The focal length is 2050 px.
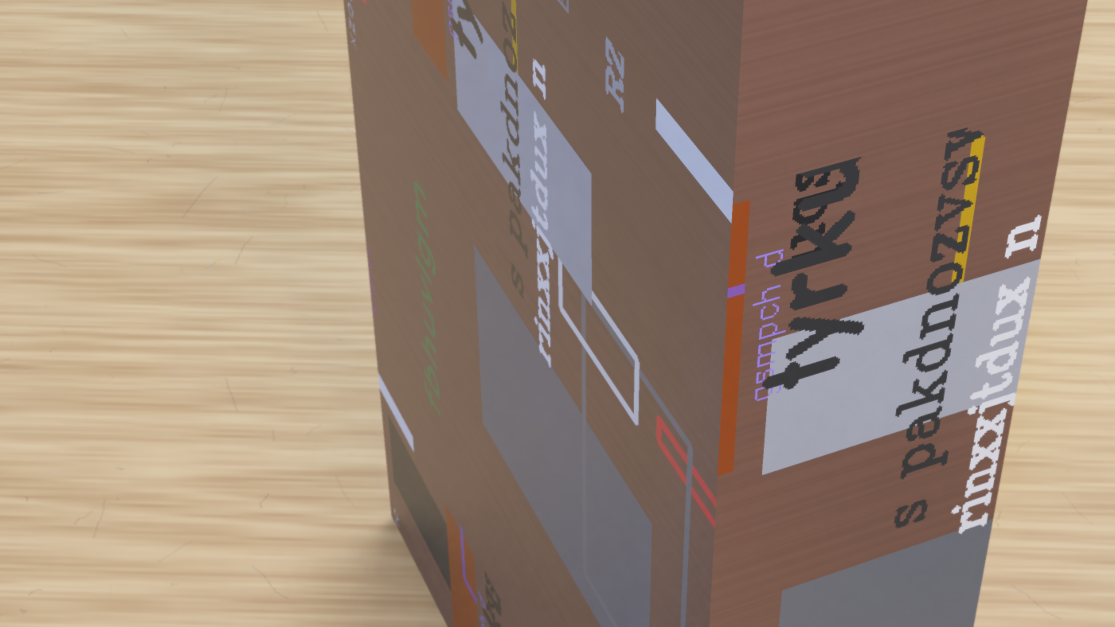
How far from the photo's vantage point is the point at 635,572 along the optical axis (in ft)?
1.24

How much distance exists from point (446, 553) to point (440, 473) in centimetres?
2.9

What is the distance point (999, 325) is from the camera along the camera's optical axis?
33.0 centimetres

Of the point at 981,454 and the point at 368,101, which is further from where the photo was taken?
the point at 368,101

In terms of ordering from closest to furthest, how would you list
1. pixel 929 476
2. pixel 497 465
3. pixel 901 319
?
pixel 901 319
pixel 929 476
pixel 497 465

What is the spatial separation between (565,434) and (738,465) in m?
0.08

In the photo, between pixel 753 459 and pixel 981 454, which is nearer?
pixel 753 459

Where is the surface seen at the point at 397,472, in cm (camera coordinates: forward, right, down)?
(55.9, -4.4, 4.3)

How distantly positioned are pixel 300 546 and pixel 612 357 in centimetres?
24.0

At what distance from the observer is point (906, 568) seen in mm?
361

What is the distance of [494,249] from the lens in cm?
41.0

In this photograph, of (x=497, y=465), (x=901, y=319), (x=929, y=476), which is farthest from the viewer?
(x=497, y=465)

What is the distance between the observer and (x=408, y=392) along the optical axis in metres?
0.52

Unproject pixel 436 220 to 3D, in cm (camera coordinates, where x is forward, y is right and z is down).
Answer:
(44.6, -2.6, -2.0)

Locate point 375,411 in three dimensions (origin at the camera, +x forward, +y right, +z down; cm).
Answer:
(61.7, -5.5, 3.0)

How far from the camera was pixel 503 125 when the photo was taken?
15.00 inches

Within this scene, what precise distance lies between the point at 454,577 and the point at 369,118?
12.4 cm

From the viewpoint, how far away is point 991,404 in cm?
34.2

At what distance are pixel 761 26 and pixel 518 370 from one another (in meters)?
0.16

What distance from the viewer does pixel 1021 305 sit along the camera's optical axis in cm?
32.9

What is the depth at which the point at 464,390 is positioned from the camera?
18.24 inches

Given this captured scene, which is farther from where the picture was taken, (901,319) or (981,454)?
(981,454)

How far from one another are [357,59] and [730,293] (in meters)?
0.20
